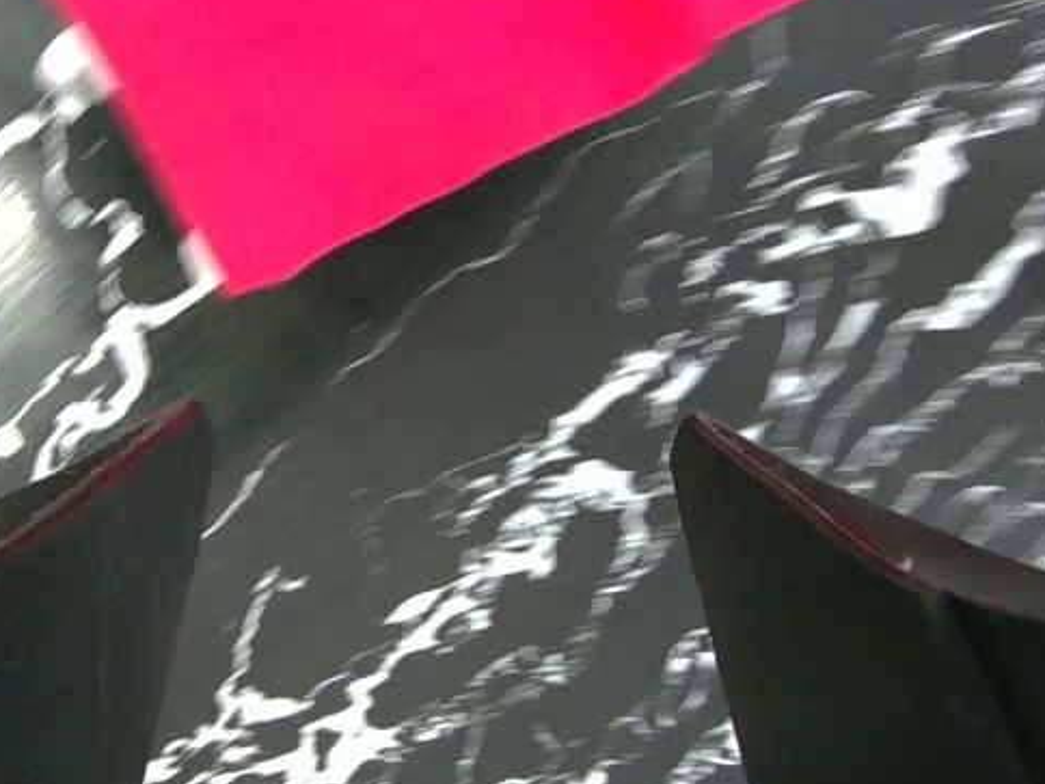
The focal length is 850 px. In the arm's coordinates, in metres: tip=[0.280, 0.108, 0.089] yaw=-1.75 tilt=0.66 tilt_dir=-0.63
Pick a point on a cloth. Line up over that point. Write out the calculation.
Cloth: pixel (353, 1)
Spot straight below the gripper: (341, 318)
Gap right in the image ~ 0.002 m
Gap up in the image ~ 0.077 m
Image right, in the arm's axes = (cos(yaw), sin(yaw)) = (cos(-1.75), sin(-1.75)) = (-0.178, -0.984)
Image up, in the arm's axes = (-sin(yaw), cos(yaw)) = (0.984, -0.178)
Move = gap right * image right + gap up * image up = 0.002 * (-0.178, -0.984) + 0.077 * (0.984, -0.178) = (0.075, -0.016) m
Target = tip + move = (0.280, 0.108) + (0.075, -0.016) = (0.355, 0.092) m
Distance to move = sqrt(0.075**2 + (-0.016)**2) = 0.077 m
Lined up already (within 0.02 m)? 0.077 >= 0.02, so no
